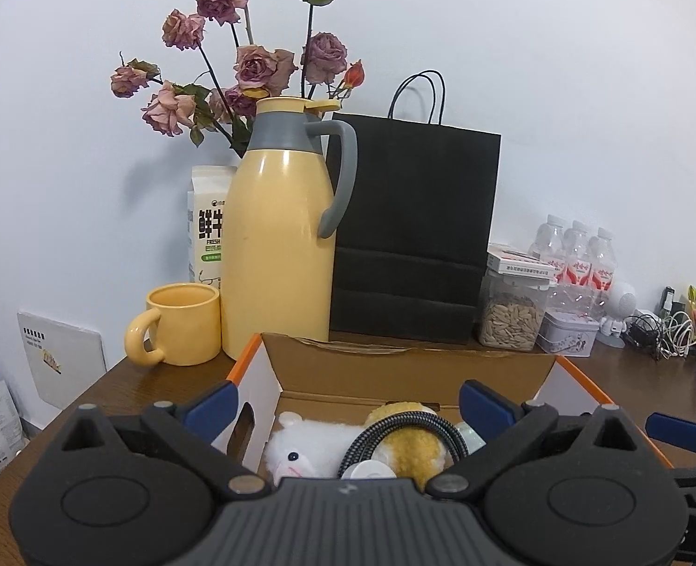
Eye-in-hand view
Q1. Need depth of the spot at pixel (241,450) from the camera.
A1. ~21.8 cm

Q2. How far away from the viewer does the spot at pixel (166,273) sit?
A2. ~65.3 cm

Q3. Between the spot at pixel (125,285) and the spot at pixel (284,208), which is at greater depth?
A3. the spot at pixel (125,285)

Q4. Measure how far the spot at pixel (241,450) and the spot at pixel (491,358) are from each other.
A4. ~25.4 cm

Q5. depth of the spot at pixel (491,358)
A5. ~33.1 cm

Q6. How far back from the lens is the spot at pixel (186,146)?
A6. ~58.7 cm

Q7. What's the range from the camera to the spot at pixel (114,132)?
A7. ~58.2 cm

